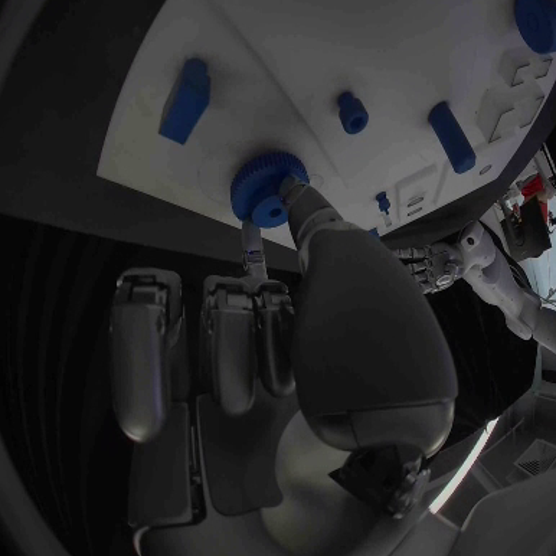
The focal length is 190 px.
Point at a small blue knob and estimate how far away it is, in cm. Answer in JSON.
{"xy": [353, 114], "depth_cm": 7.9}
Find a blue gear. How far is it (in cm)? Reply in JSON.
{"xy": [255, 189], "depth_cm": 13.3}
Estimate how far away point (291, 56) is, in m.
0.063
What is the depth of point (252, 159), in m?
0.126
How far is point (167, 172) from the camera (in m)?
0.110
